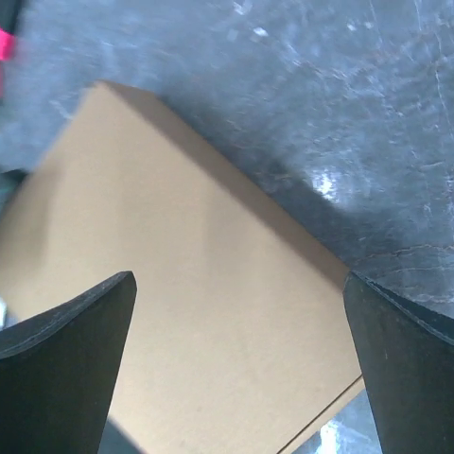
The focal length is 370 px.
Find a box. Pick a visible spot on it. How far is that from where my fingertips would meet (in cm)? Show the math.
Where the fingertips would meet: at (238, 279), depth ~ 14.9 cm
Box: at (239, 363), depth ~ 21.4 cm
Ahead = object depth - fingertip depth = 21.4 - 14.9 = 6.5 cm
Right of the fingertips ~ 0.0 cm
Down from the fingertips ~ 5.8 cm
Straight-line distance = sqrt(ahead**2 + right**2 + down**2) = sqrt(6.5**2 + 0.0**2 + 5.8**2) = 8.7 cm
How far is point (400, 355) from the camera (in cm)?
9.6
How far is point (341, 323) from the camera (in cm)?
19.5
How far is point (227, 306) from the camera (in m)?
0.217
